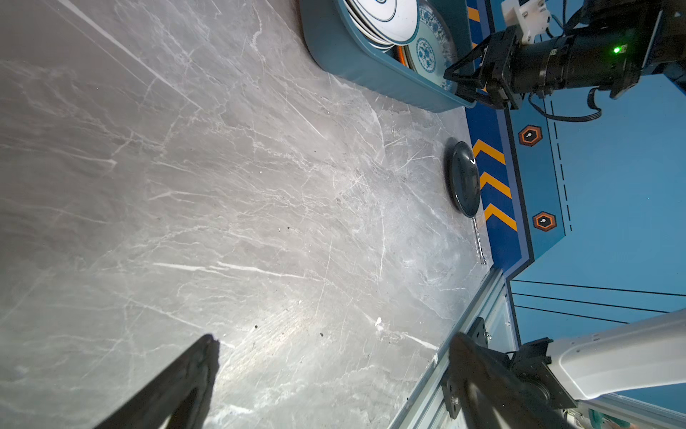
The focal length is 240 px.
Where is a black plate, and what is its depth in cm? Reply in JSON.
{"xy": [463, 178], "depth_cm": 52.2}
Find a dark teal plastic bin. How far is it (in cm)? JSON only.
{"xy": [346, 48], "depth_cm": 23.5}
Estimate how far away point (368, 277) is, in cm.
30.5
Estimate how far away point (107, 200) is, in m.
0.15
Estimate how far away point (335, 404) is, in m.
0.25
